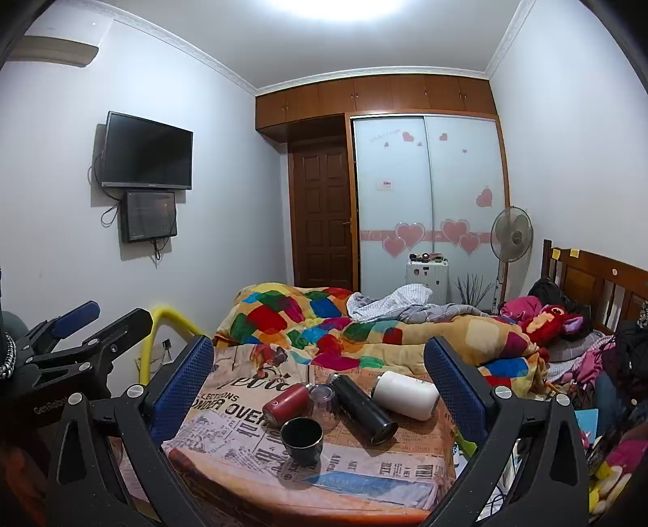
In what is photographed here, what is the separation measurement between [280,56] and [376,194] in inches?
63.23

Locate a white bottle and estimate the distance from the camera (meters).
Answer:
(405, 394), 0.435 meters

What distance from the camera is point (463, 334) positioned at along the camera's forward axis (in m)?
0.723

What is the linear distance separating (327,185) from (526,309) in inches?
98.94

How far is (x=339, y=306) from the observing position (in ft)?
4.269

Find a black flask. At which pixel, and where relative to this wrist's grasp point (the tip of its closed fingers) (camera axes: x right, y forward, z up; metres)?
[362,408], offset (0.089, 0.301, -0.236)

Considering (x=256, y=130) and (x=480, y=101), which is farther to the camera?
(x=256, y=130)

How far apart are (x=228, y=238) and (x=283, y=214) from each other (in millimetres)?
1193

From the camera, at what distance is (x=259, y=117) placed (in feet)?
7.739

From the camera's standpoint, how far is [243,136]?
2.212m

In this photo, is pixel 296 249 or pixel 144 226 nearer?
pixel 144 226

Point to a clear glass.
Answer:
(324, 401)

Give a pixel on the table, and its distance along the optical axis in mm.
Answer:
[227, 450], 384 mm

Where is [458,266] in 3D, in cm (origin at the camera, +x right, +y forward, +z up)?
(132.0, 205.4, 2.0)

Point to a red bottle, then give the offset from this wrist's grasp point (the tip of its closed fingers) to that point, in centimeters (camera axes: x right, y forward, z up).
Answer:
[284,404], offset (-6.6, 33.3, -24.6)

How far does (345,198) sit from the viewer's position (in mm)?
2898

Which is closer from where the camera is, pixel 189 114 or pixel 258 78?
pixel 189 114

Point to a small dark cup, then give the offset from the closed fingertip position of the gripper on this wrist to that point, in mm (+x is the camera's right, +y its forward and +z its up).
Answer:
(301, 439), offset (-26, 243, -269)

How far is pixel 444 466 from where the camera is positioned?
30.0 centimetres

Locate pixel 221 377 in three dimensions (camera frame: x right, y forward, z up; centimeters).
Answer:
(-33.8, 79.2, -39.0)

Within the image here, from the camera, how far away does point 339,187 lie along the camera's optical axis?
2.899 meters

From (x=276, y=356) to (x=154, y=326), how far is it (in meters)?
0.959

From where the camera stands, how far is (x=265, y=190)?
2719mm
